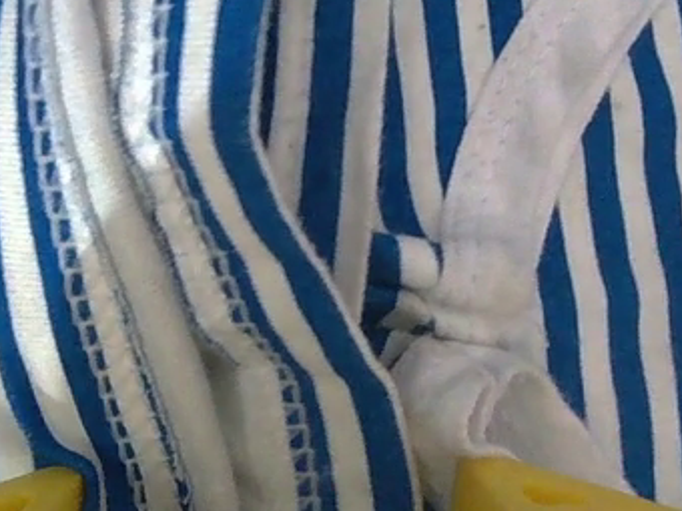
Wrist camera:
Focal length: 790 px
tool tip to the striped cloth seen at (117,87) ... 52 mm.
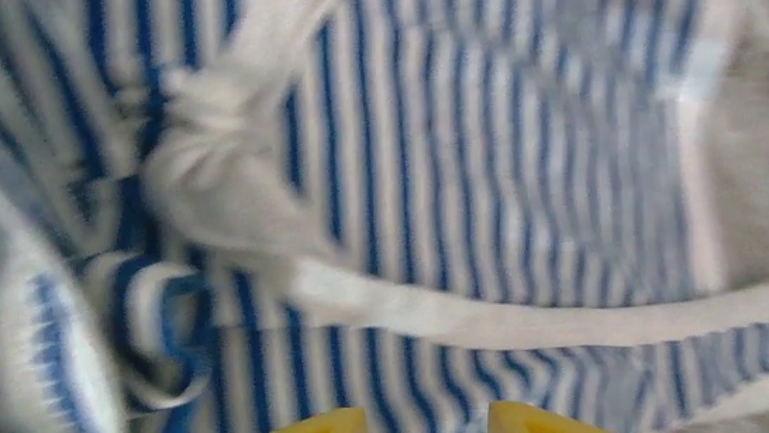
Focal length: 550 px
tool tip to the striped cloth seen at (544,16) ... 133 mm.
